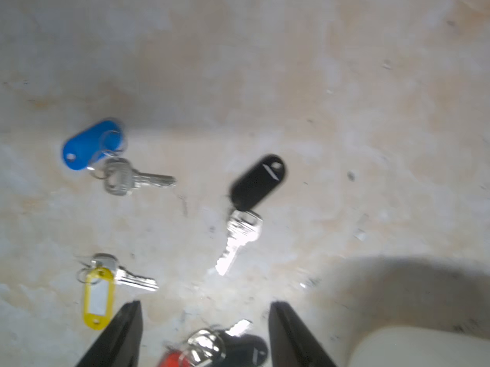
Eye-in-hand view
> Along the gripper's pointing direction, would the yellow tag @ column 99, row 280 lie beyond a 30mm advance?
Yes
> What advance is still needed to bring the fingertips level with the blue tag @ column 104, row 136 in millimetres? Just the number.
119
> Would lining up on the yellow tag @ column 99, row 280 mean heading right?
No
> Tell me the sideways offset of the black tag @ column 262, row 178 relative to the end effector. Use millimetres. Just the number. Positive means right.
36
> Could you work out how far sideways the hand needs to shift to line up with the blue tag @ column 104, row 136 in millimetres? Just the number. Count right as positive.
-81
